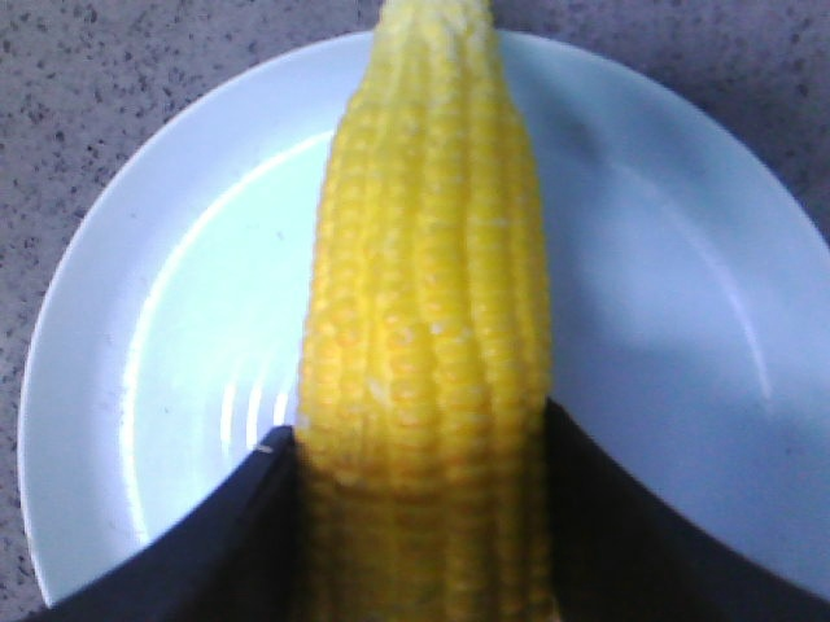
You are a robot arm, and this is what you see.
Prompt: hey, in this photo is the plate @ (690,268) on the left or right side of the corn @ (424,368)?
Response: Right.

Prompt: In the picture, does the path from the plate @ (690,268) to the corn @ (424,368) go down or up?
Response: Down.

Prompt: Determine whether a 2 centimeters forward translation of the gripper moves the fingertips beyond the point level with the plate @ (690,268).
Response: No.

